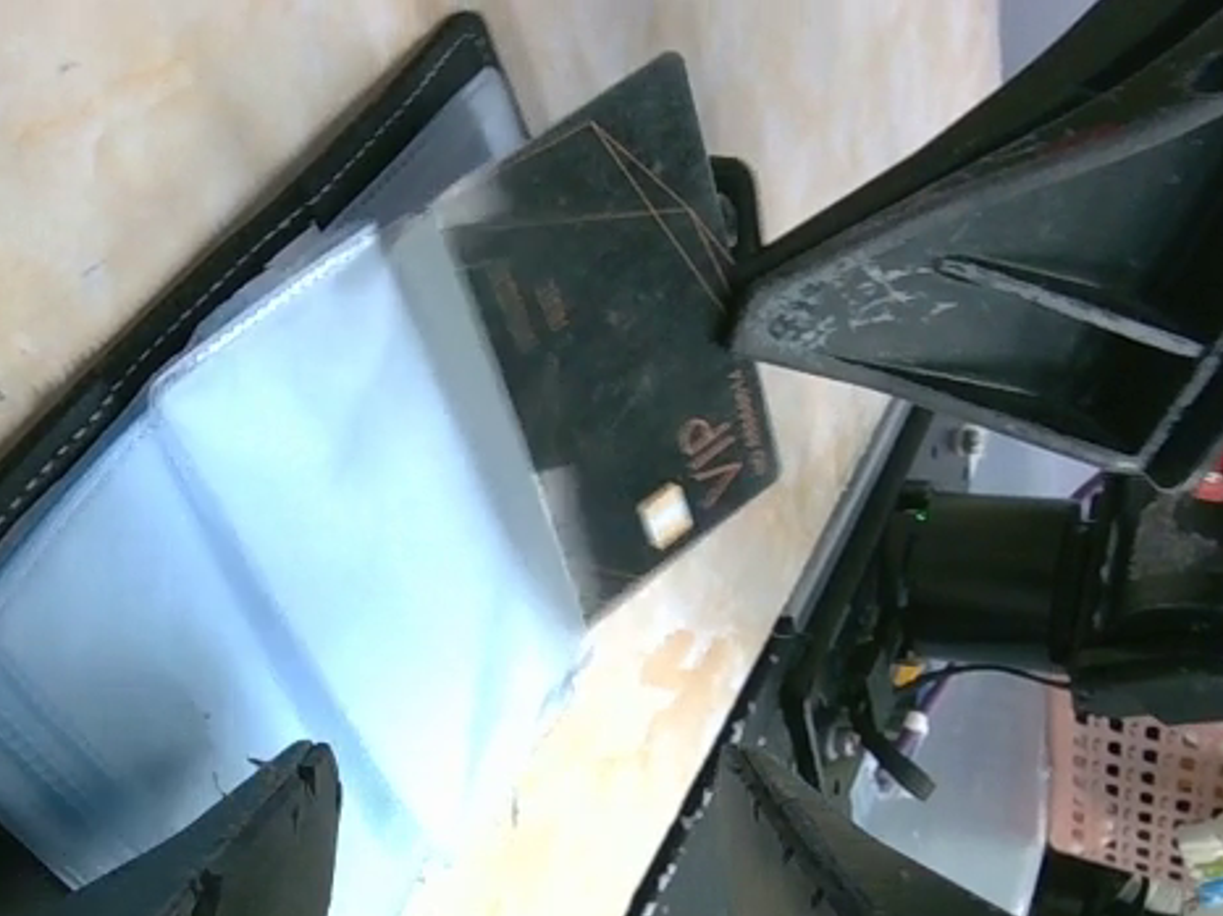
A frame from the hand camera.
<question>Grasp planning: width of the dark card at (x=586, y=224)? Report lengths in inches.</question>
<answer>1.6 in</answer>
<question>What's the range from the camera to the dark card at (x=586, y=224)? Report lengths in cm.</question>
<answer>17.6 cm</answer>
